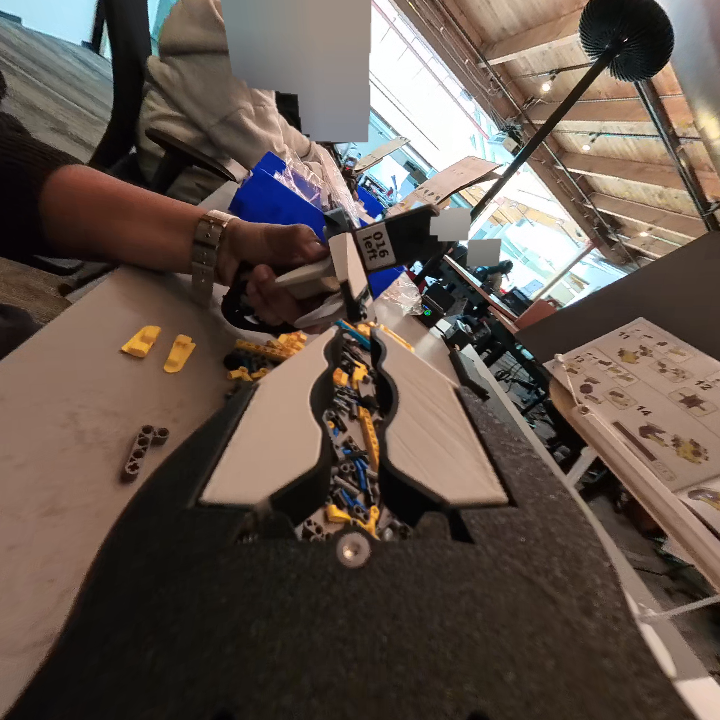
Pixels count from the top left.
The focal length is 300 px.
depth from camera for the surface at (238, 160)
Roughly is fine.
Close to 0.96 m.
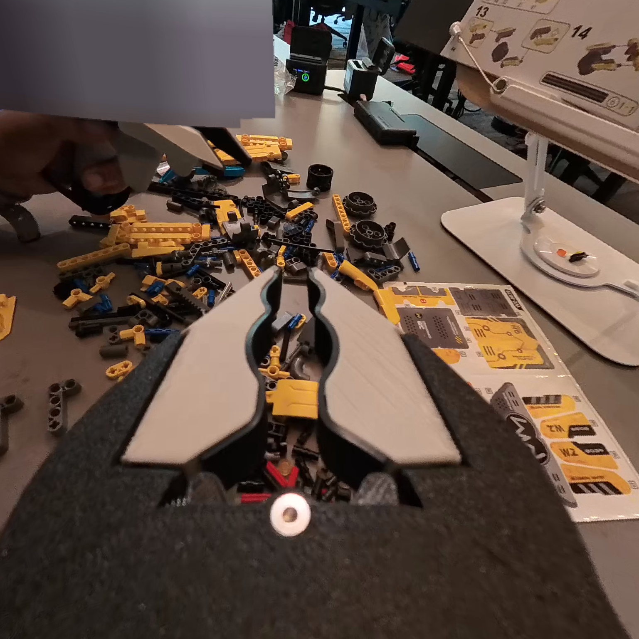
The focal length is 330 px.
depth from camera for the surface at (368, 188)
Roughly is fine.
Close to 0.42 m.
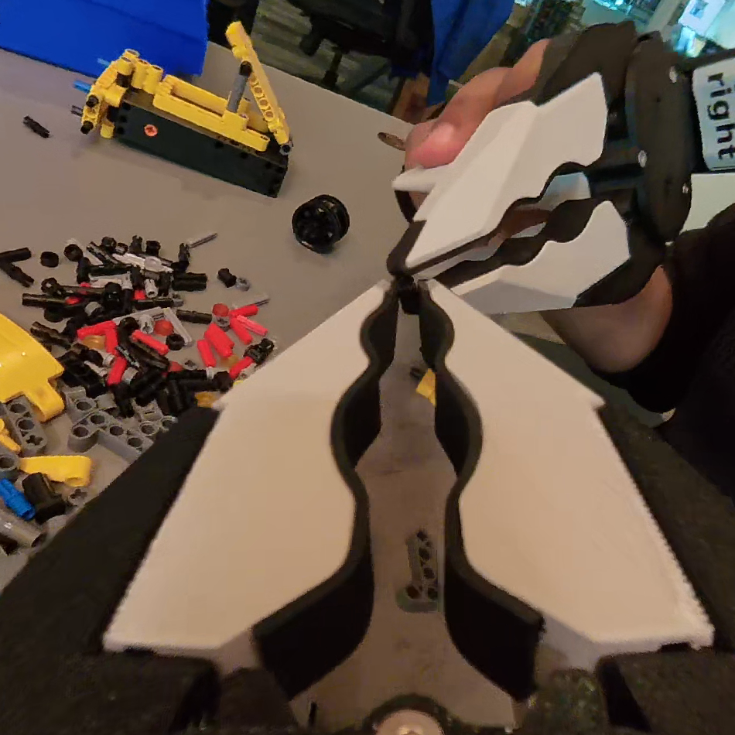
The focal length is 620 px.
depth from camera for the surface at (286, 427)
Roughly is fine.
Close to 0.09 m.
